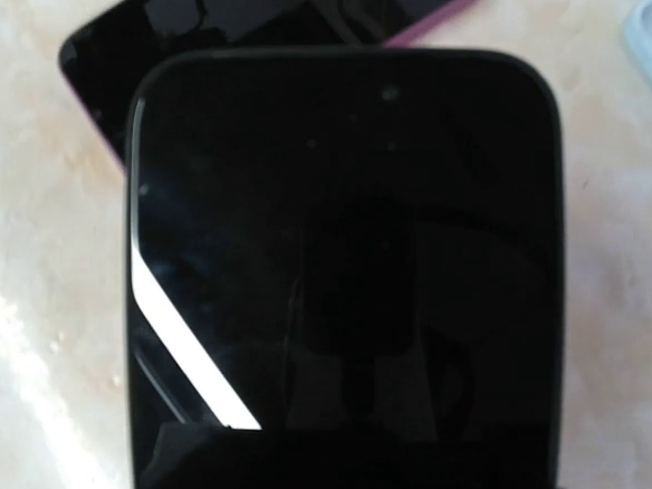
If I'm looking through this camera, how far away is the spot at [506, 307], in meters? It's roughly 0.087 meters from the lens.
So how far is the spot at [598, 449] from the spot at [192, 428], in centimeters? Best guess: 14.1 centimeters.
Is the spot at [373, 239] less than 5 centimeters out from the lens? no
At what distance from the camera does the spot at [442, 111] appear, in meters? Somewhere near 0.088 meters.
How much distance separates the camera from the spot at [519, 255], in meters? Approximately 0.088 meters.
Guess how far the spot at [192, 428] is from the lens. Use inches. Its depth is about 3.5 inches.
